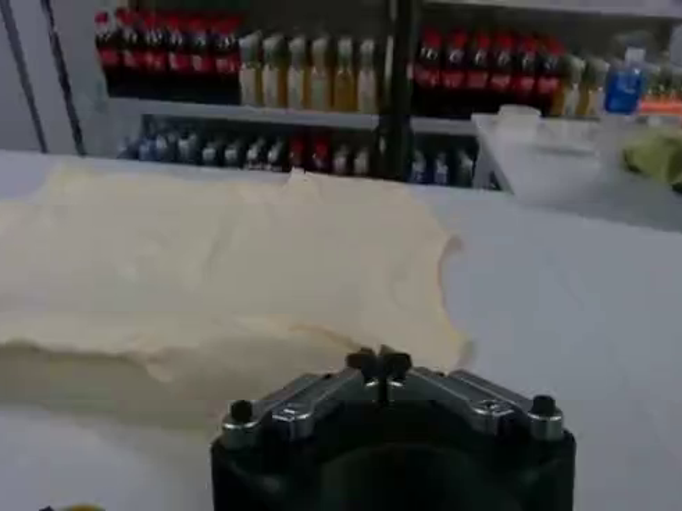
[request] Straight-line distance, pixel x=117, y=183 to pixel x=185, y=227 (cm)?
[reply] 17.4
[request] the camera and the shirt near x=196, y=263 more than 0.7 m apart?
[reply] no
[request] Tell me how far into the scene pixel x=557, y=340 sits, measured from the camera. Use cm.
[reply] 39.7
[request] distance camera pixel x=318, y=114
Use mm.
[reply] 1379
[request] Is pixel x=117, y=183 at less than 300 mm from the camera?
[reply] no
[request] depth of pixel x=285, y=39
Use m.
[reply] 1.405
